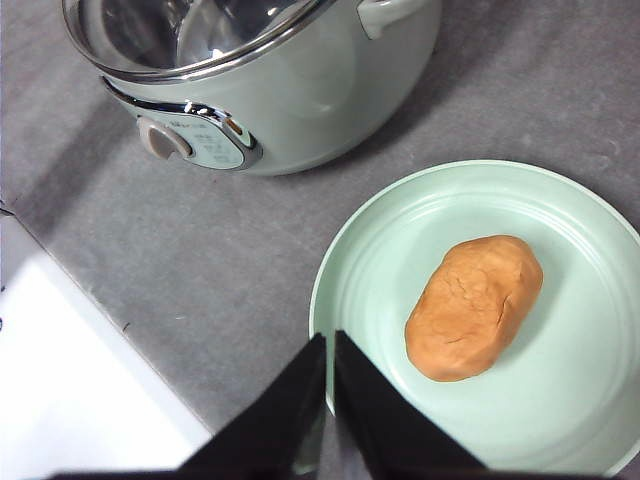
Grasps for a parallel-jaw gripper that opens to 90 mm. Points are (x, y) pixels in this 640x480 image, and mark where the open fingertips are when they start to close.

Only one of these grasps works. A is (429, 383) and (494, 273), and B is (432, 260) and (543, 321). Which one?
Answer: B

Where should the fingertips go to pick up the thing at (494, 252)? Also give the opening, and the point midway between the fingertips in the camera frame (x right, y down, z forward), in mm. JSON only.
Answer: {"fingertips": [[416, 280], [536, 344]], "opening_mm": 74, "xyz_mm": [83, 41, 261]}

